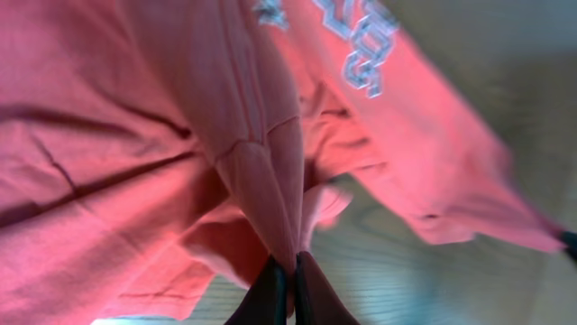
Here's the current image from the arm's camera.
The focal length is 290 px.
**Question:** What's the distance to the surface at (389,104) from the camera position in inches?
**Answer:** I'd estimate 12.4 in.

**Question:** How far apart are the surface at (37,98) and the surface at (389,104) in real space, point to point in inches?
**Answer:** Looks like 11.6 in.

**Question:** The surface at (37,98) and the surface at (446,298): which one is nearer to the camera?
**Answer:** Should be the surface at (37,98).

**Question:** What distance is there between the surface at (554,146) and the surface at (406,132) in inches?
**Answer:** Estimated: 22.0 in.

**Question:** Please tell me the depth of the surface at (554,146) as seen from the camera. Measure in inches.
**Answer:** I'd estimate 25.6 in.

